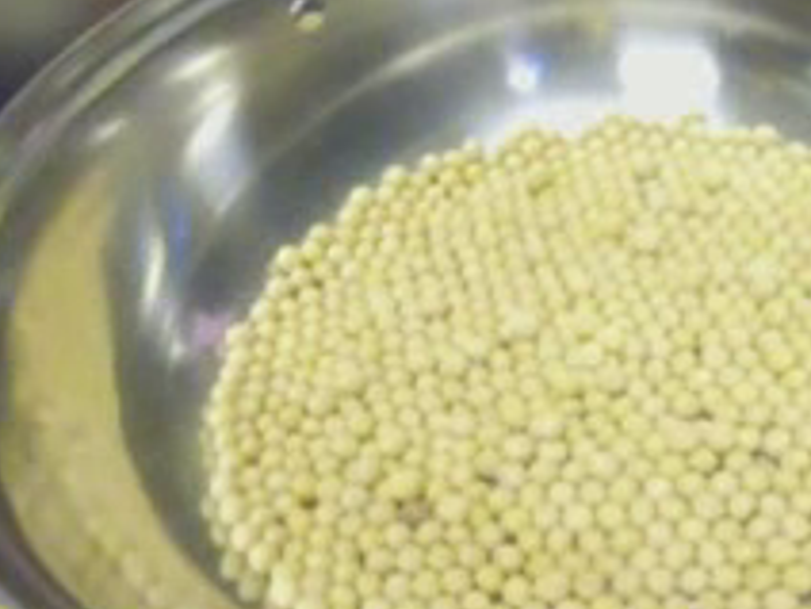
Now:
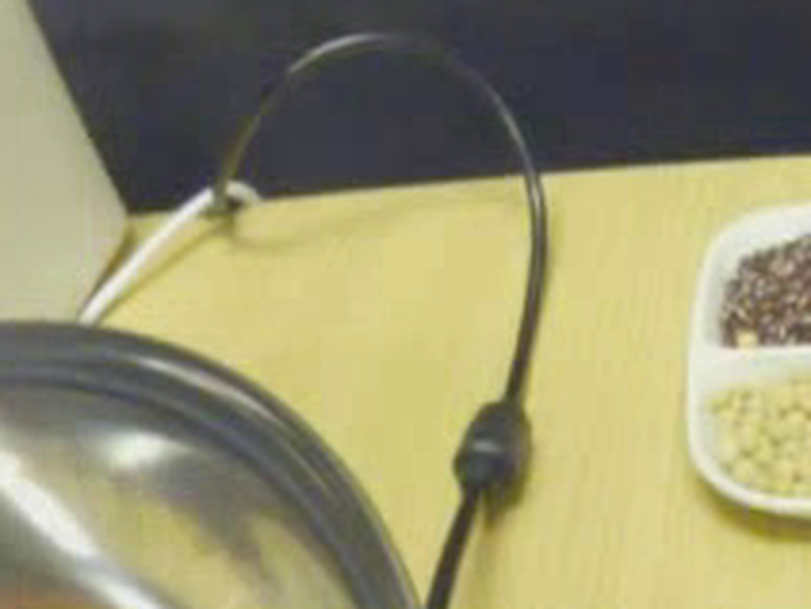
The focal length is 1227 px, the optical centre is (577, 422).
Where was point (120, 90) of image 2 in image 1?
out of view
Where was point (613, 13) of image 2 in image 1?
out of view
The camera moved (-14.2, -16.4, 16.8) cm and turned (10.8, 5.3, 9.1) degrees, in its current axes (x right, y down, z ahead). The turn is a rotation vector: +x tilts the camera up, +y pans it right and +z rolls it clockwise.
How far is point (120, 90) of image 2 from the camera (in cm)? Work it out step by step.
In image 1: out of view, so can't triangulate
Depth ≈ 61.9 cm
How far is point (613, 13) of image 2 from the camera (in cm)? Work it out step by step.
In image 1: out of view, so can't triangulate
Depth ≈ 57.5 cm
